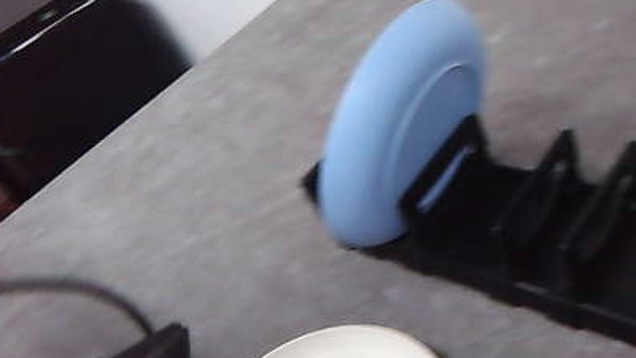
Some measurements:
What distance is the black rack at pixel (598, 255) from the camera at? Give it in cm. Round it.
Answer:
50
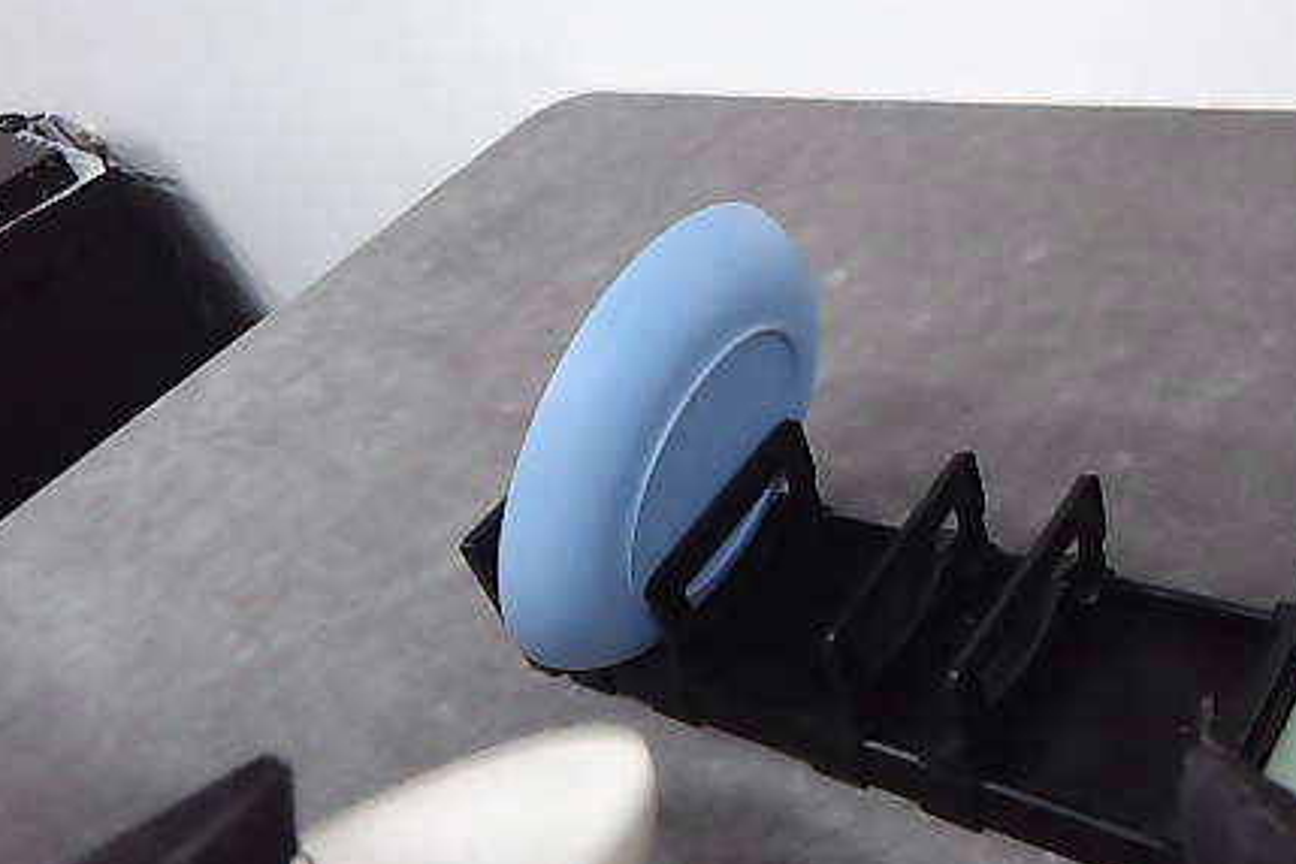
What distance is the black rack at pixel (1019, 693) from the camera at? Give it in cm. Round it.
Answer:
51
